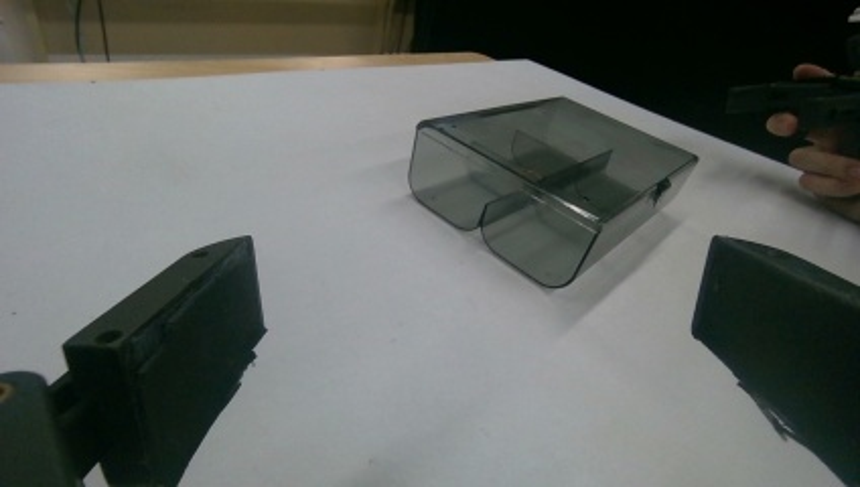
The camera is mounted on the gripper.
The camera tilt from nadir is 55°.
